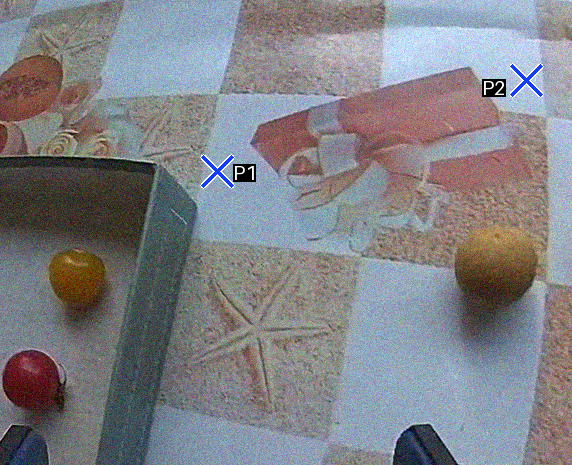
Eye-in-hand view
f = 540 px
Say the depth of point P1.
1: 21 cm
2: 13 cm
1: 21 cm
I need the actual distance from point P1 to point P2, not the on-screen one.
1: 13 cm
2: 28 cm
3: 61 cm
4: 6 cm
1: 13 cm
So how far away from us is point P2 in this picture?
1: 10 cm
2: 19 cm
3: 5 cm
2: 19 cm
